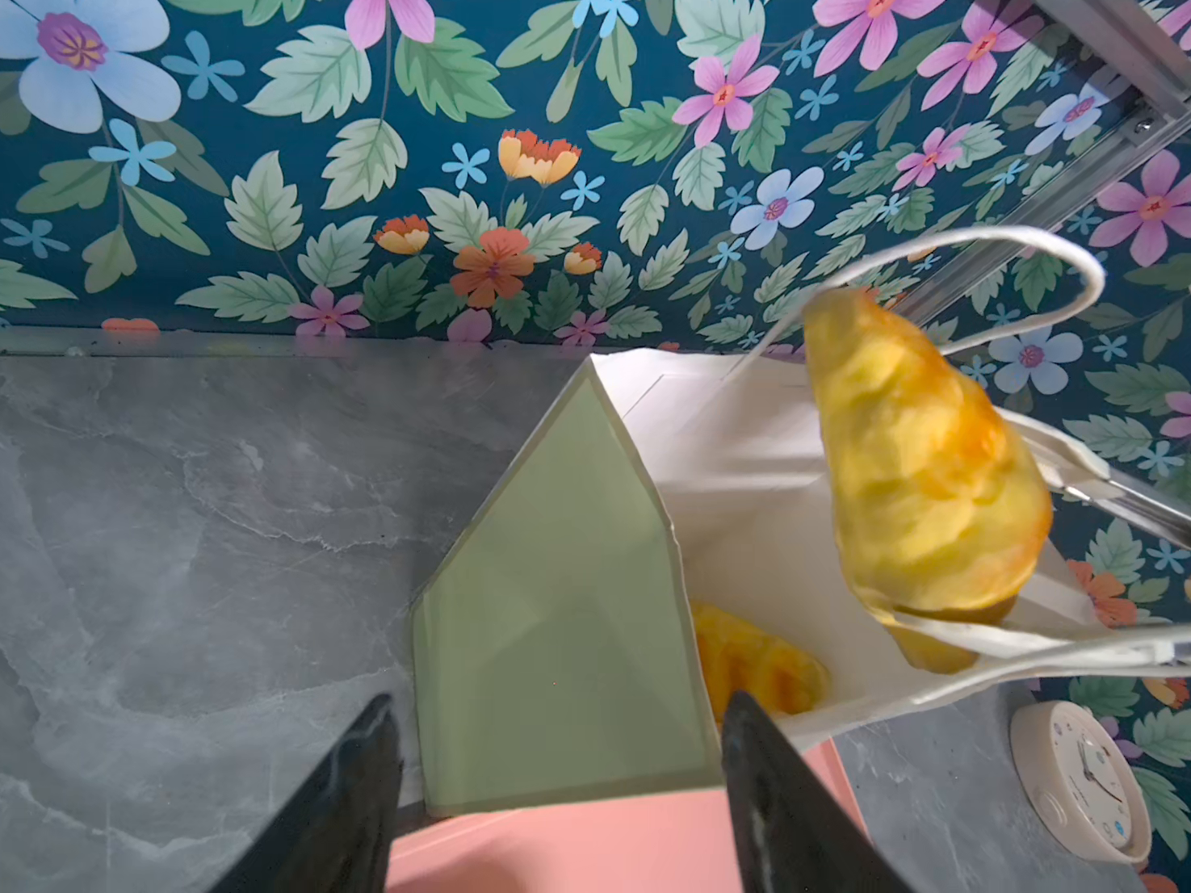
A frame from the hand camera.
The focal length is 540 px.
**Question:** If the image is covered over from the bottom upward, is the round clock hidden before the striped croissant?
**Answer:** Yes

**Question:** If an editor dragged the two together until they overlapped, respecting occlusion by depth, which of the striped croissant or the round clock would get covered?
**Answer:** The round clock

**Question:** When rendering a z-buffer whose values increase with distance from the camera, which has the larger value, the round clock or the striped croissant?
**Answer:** The round clock

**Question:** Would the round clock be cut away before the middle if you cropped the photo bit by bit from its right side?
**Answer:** Yes

